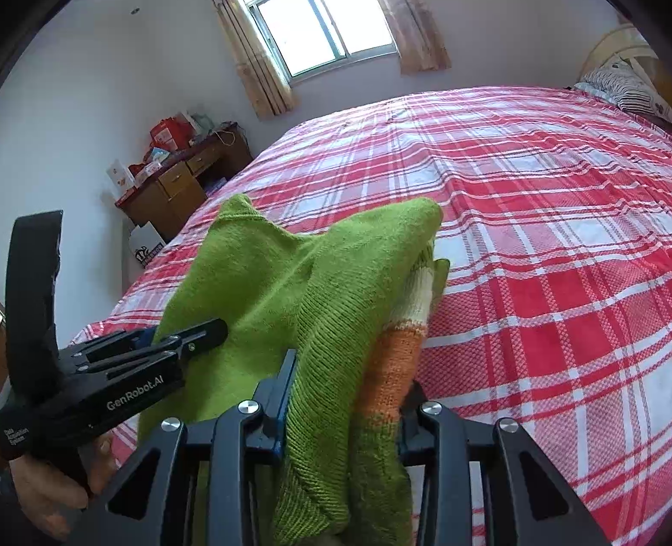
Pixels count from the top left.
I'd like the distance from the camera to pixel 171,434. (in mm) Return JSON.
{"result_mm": 58}
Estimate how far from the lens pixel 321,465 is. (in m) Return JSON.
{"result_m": 0.07}
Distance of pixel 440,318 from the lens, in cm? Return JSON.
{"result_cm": 15}
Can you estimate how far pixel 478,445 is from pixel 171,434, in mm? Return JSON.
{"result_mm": 95}
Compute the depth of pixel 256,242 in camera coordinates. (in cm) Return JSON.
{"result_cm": 24}
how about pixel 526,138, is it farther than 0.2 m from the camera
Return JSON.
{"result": true}
